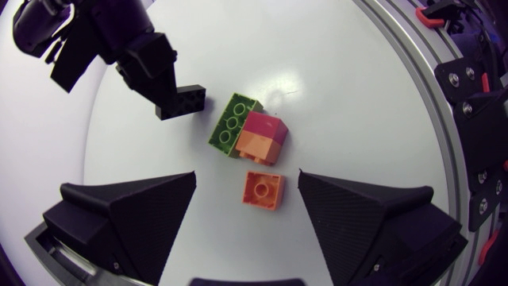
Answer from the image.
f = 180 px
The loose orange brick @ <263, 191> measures 3.6 cm across.
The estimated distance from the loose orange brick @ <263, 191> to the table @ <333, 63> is 15.3 cm.
